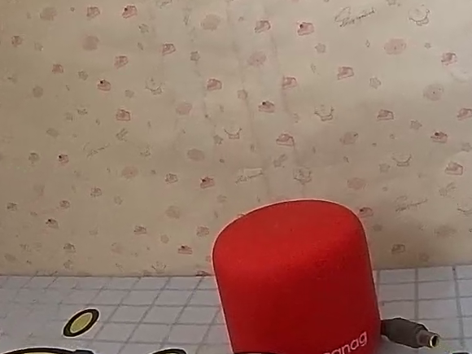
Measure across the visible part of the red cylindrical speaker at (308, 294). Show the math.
Actual span ≈ 7.3 cm
Edges: (223, 310), (373, 282)
Span in pixels = √((373 - 223)² + (310 - 282)²) = 153 px
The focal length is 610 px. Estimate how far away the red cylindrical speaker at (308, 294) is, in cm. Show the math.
Depth = focal length × actual span / span in pixels = 610 × 7.3 / 153 = 29.1 cm
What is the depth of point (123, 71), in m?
0.37
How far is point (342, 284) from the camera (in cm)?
27.4
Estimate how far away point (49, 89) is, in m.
0.39
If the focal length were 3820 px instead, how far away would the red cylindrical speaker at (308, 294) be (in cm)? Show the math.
Depth = focal length × actual span / span in pixels = 3820 × 7.3 / 153 = 182.3 cm
